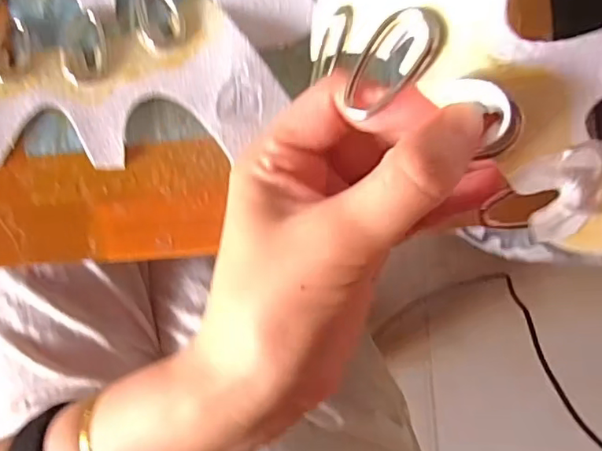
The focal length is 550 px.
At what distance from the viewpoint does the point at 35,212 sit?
24.7 cm

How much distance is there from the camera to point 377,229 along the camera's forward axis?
16.0cm

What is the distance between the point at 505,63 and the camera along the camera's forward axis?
16.6 cm

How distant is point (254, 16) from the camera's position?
253mm

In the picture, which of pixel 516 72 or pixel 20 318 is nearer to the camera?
pixel 516 72

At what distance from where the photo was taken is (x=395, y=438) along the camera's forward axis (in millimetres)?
429

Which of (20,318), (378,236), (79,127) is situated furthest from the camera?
(20,318)

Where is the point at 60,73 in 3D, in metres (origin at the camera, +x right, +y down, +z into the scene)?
(-0.112, -0.070, 0.244)

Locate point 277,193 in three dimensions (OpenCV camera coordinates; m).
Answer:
(-0.009, -0.010, 0.185)

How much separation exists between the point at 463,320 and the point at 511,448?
21.6cm

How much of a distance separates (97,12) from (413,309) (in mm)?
878

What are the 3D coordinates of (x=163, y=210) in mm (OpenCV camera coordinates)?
(-66, -7, 254)

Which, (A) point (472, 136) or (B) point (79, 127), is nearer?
(A) point (472, 136)

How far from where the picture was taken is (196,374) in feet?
0.60

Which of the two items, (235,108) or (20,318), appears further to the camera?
(20,318)

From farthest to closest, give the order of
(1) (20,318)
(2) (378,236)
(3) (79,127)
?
(1) (20,318) > (3) (79,127) > (2) (378,236)

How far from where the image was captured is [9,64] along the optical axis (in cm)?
24.2

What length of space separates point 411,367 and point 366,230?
94.1cm

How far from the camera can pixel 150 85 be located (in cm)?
24.7

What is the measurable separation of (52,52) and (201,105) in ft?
0.25

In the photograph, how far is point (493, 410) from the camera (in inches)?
38.67

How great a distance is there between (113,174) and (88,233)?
30mm

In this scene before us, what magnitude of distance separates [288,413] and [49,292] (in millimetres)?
277
